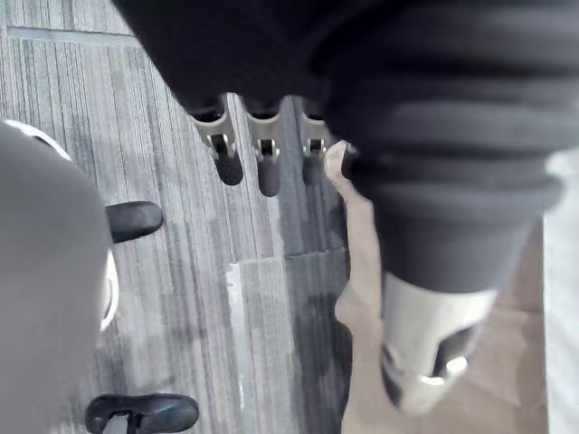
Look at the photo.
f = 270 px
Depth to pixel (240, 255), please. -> Roughly 23.2 inches.
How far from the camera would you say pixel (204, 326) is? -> Pixel (204, 326) sits about 21.8 inches away.
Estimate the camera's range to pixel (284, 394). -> Around 24.0 inches.
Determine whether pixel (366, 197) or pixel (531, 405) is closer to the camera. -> Closer: pixel (366, 197)
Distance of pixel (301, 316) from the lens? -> Its depth is about 24.9 inches.
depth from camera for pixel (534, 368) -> 9.5 inches, roughly.
